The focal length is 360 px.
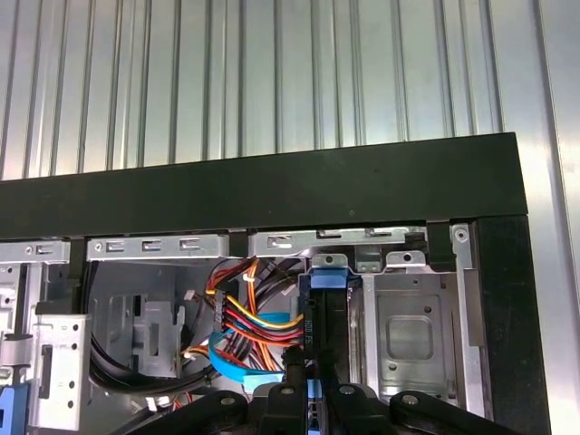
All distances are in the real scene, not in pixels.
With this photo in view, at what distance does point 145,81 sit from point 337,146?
23.9 centimetres

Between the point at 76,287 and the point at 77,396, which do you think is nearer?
the point at 77,396

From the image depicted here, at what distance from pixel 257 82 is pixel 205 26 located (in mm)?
99

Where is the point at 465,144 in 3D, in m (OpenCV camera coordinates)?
(0.075, -0.033, 0.152)

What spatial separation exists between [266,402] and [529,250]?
4.53 inches

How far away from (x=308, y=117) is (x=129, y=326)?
271 mm

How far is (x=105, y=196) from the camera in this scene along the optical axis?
0.623 ft

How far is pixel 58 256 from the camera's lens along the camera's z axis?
19.9cm

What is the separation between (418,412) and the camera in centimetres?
10.2

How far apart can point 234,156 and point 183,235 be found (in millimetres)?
205

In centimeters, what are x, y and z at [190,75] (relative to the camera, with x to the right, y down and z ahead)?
(-11.0, -16.3, 39.7)

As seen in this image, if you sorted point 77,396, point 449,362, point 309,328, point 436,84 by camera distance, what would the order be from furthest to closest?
point 436,84, point 449,362, point 77,396, point 309,328

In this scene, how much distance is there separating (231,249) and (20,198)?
0.438 ft

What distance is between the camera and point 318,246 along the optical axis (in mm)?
165

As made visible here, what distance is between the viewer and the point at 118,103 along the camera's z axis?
414 mm

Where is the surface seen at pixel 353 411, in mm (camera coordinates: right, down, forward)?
(18, 52, 98)

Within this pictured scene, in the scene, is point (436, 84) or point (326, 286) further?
point (436, 84)

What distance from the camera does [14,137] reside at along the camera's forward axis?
0.44 m

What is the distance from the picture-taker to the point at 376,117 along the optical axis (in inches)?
13.56

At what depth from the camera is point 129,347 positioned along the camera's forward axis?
344 millimetres

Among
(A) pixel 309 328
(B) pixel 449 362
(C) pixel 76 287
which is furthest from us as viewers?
(B) pixel 449 362

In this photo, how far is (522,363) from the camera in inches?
5.31

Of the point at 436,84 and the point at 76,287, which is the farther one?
the point at 436,84
